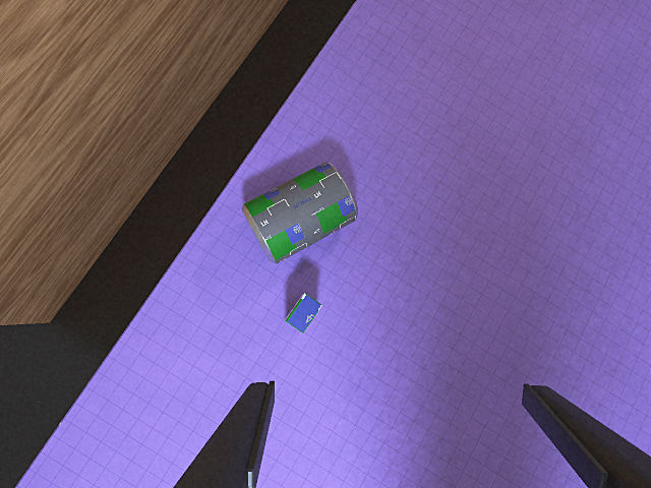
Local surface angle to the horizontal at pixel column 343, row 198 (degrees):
23
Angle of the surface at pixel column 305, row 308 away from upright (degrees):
90
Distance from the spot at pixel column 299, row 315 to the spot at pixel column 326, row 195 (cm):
12.5
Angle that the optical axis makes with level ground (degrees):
79
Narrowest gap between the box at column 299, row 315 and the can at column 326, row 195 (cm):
4.3
